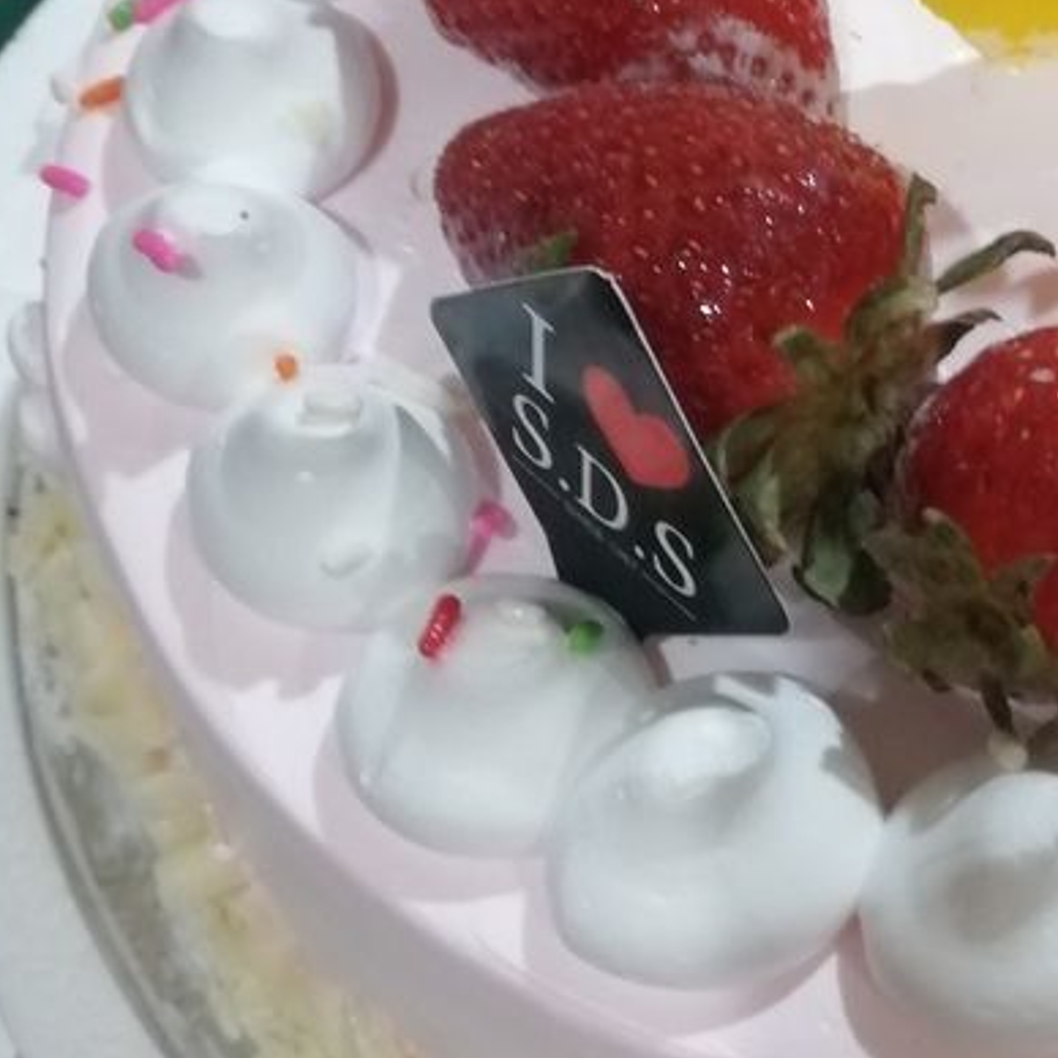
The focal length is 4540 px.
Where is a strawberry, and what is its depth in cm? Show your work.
Location: (732, 284)
Edges: (530, 104), (901, 426)
Size in the image = √((901 − 530)² + (426 − 104)²) = 491 px
True size ≈ 4.3 cm
Depth = focal length × true size / size in the image = 4540 × 4.3 / 491 = 39.8 cm
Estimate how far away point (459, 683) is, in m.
0.40
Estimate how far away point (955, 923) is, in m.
0.38
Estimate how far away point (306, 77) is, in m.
0.44
